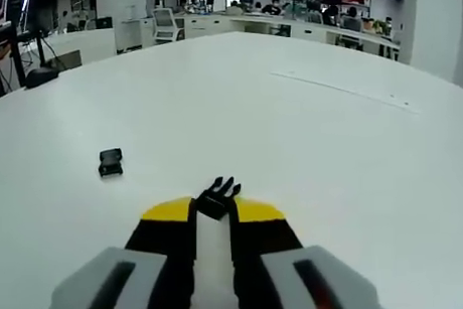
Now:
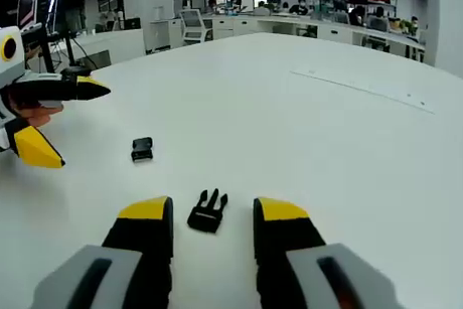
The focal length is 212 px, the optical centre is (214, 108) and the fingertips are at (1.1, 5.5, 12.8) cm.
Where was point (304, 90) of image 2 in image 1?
[285, 91]
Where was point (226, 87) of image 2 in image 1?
[202, 89]
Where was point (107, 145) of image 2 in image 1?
[72, 156]
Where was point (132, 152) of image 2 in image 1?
[99, 166]
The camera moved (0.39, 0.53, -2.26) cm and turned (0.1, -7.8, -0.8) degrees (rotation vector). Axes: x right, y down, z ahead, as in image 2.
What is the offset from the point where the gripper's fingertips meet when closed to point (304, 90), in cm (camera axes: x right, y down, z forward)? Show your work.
Match in image 1: (285, 91)
Lens distortion: too large to triangulate
Estimated depth ~ 31.0 cm
Right of the camera ~ 14.2 cm
Down from the camera ~ -2.9 cm
From the fingertips = (right, down, depth) - fingertips = (14.2, -2.9, 31.0) - (1.1, 5.5, 12.8) = (13.1, -8.4, 18.2) cm
Would the fingertips close on that exact spot? no
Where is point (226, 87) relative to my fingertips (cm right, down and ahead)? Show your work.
Match in image 1: (202, 89)
Lens distortion: small
With the camera's turn undone = (202, 89) rotated by (-0.1, 7.8, 0.8) degrees = (231, 89)
Parallax in x = 231 - 226 = 5 px, too small to triangulate
Estimated depth ~ 33.6 cm
Right of the camera ~ 2.0 cm
Down from the camera ~ -3.5 cm
From the fingertips = (right, down, depth) - fingertips = (2.0, -3.5, 33.6) - (1.1, 5.5, 12.8) = (0.9, -9.0, 20.8) cm
Would the fingertips close on that exact spot? no
